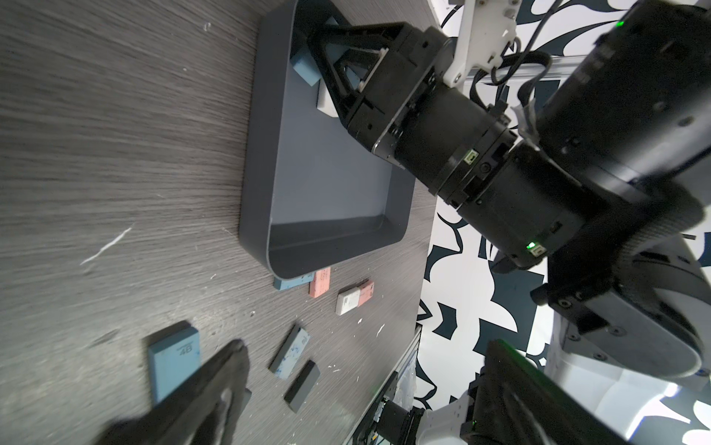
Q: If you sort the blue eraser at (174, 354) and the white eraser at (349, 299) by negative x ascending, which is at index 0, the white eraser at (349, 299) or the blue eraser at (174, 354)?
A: The white eraser.
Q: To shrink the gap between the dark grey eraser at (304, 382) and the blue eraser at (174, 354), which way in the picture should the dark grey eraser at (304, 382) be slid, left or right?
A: Left.
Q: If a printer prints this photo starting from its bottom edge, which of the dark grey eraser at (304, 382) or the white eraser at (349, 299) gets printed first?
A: The dark grey eraser.
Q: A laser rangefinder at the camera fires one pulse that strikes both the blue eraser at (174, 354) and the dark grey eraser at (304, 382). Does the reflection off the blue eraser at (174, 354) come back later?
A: No.
